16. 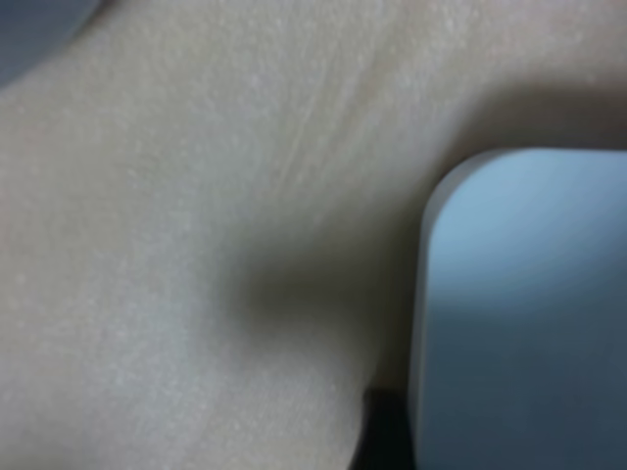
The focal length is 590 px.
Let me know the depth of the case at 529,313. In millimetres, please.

94 mm

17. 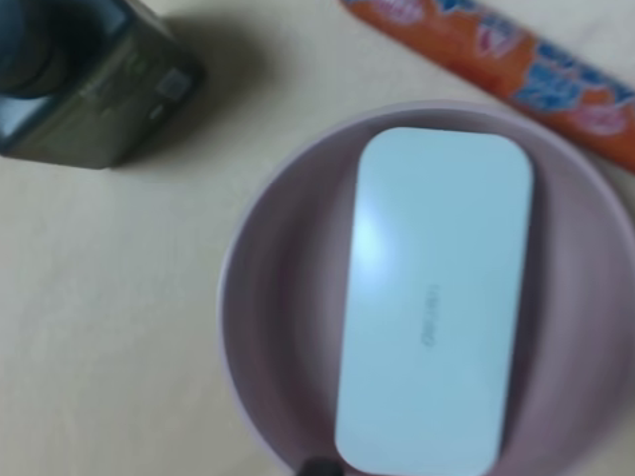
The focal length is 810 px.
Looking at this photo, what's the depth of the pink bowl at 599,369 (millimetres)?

280 mm

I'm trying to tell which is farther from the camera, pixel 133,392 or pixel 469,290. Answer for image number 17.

pixel 133,392

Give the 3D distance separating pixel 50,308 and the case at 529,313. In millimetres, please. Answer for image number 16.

89 mm

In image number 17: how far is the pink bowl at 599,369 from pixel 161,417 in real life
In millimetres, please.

178 mm

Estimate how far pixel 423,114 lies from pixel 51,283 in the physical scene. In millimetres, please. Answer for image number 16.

77 mm

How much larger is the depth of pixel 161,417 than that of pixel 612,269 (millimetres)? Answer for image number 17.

70 mm

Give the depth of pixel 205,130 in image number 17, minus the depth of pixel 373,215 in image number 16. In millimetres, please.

230 mm

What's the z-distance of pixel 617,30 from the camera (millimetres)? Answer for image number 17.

321 mm

